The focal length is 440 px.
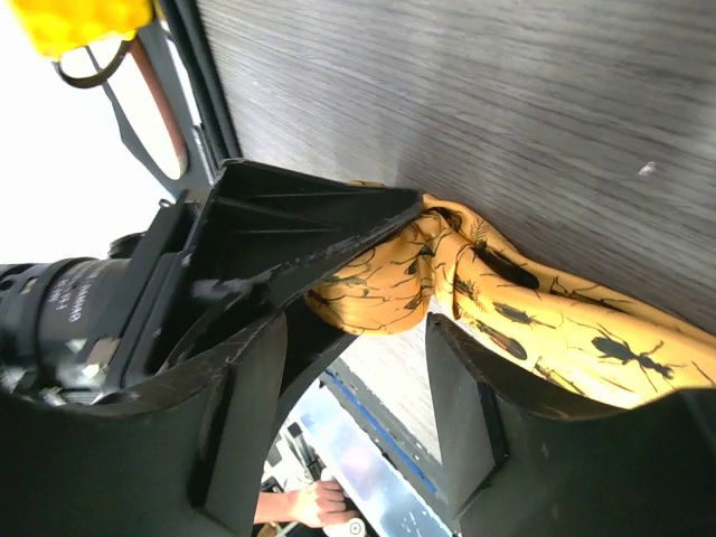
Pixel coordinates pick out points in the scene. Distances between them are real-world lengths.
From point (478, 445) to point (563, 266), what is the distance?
88mm

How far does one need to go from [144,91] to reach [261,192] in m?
0.319

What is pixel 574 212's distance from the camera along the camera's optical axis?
130 mm

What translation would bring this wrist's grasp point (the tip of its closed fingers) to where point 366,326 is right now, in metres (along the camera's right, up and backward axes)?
(0.006, -0.007, -0.037)

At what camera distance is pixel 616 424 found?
0.041 m

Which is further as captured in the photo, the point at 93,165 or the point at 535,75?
the point at 93,165

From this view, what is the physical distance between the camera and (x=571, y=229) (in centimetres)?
13.4

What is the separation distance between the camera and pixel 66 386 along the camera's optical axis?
0.158 meters

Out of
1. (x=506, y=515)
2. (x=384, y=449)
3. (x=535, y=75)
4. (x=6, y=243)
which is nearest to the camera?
(x=506, y=515)

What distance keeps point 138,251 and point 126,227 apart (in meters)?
0.781

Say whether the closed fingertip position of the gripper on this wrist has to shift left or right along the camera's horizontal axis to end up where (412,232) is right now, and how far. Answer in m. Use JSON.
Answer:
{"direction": "right", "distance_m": 0.024}

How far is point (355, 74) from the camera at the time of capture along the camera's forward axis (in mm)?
180

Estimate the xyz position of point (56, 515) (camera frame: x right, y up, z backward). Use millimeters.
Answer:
(-29, -24, -42)

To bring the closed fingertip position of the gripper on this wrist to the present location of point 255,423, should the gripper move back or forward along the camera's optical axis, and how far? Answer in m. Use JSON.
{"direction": "back", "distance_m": 0.045}

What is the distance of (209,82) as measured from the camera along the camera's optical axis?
0.977 feet

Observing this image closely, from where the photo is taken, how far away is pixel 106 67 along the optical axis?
348 millimetres

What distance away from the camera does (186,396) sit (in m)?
0.073

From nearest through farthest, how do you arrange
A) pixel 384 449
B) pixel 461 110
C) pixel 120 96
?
pixel 461 110 < pixel 384 449 < pixel 120 96

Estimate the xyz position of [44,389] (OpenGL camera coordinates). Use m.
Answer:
(-0.116, -0.045, -0.160)

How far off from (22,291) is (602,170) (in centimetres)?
19.6

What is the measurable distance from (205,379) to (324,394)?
0.464 m

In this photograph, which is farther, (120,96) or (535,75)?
(120,96)

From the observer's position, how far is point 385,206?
0.172 m

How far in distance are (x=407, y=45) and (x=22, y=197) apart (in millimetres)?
779

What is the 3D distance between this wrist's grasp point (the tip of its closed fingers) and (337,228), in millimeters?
37

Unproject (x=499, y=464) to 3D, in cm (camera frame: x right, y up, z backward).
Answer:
(2.1, -3.0, -6.5)

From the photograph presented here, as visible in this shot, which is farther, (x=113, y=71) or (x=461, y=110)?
(x=113, y=71)
